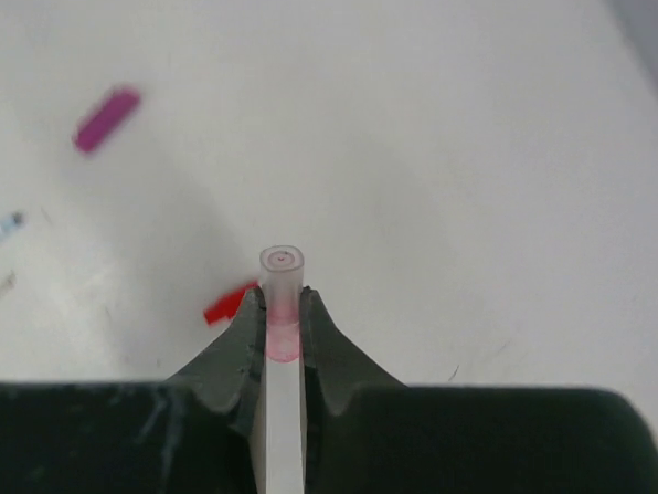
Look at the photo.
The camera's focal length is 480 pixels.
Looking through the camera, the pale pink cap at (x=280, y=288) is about 13.1 cm away.
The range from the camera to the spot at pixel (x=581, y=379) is 34.9 cm.
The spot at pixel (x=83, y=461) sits 3.0 cm from the camera.
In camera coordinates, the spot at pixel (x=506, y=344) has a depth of 32.8 cm.
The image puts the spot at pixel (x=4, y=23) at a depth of 23.1 cm.
